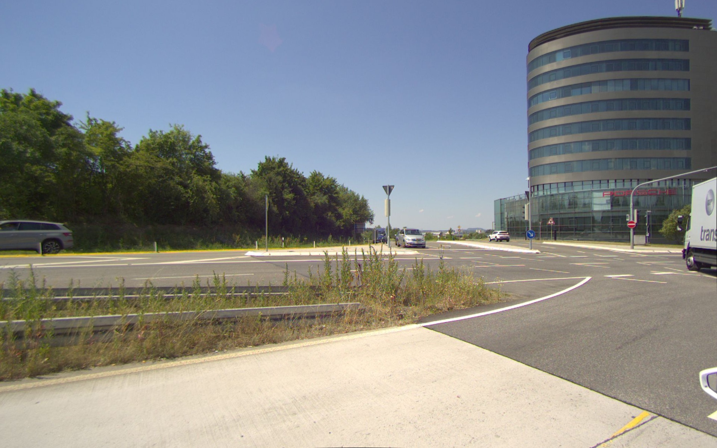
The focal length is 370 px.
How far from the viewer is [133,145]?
28981 millimetres

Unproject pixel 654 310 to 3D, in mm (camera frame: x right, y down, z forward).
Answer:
(5541, 1527, 6948)

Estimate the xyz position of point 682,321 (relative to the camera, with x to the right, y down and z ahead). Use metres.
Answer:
(5.45, 1.54, 6.23)

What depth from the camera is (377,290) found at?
23.6 ft

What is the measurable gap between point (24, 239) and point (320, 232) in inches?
1537

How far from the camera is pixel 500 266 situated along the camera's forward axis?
1445cm

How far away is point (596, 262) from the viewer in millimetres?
17361

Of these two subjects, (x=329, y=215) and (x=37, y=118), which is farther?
(x=329, y=215)

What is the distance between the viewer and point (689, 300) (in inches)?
322

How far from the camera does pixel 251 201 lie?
40.2 metres

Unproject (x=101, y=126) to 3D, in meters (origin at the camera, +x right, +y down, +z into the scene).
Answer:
(-19.28, -7.18, 27.28)

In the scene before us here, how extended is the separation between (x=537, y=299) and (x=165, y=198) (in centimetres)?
3068

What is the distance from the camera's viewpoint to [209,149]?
34126 millimetres

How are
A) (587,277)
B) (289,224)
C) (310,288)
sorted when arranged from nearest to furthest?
1. (310,288)
2. (587,277)
3. (289,224)

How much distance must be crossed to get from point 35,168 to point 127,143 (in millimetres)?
6880

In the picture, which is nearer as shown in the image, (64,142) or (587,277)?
(587,277)

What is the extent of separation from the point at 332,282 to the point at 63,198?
2613 cm

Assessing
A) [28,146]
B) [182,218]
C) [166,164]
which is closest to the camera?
[28,146]

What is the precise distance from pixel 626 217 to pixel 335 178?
38570mm

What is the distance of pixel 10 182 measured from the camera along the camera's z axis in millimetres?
21993

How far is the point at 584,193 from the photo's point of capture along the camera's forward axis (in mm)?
61556

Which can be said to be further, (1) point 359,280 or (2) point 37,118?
(2) point 37,118

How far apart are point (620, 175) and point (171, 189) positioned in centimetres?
7402
